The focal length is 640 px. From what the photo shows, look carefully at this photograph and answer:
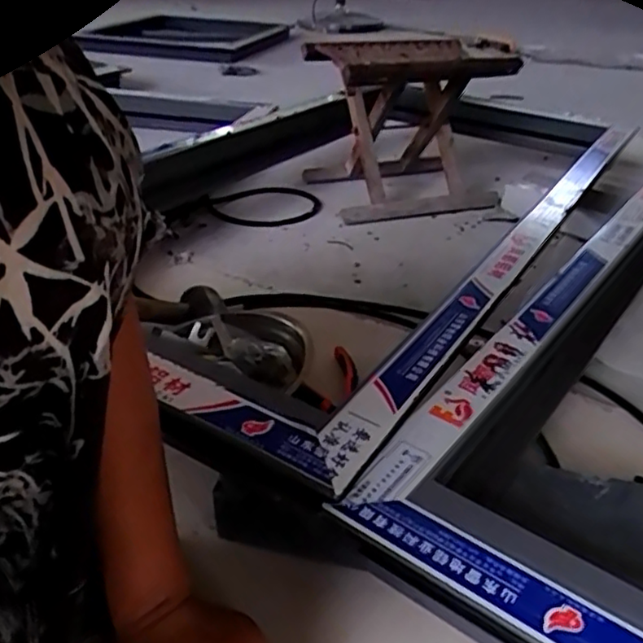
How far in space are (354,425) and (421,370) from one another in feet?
0.30

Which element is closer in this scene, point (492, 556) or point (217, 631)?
point (492, 556)

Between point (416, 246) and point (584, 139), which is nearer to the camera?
point (416, 246)

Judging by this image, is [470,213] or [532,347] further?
[470,213]

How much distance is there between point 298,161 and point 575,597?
1106 millimetres

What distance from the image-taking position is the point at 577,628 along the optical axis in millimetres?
331

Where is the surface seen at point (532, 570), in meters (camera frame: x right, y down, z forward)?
(0.119, 0.140, 0.358)

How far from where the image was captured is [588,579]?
13.84 inches

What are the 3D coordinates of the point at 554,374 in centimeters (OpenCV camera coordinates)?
(24.4, 5.6, 66.3)

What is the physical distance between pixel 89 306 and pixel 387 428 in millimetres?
294

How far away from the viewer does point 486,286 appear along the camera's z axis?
0.64 meters

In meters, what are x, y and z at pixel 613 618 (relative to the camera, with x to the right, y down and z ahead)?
(0.155, 0.157, 0.337)

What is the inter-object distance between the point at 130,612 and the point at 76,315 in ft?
0.94

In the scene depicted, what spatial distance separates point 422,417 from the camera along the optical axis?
481 mm

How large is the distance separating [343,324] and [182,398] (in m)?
0.37

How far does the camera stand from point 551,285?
2.222 ft

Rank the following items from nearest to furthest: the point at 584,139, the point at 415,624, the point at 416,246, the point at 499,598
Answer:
the point at 499,598
the point at 415,624
the point at 416,246
the point at 584,139

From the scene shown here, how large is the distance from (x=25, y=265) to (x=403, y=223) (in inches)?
39.61

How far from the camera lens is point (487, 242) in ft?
3.52

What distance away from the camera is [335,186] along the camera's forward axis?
1225 millimetres

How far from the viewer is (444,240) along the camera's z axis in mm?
1102

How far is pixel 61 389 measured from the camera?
0.721 feet

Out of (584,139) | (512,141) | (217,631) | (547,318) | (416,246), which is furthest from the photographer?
(512,141)
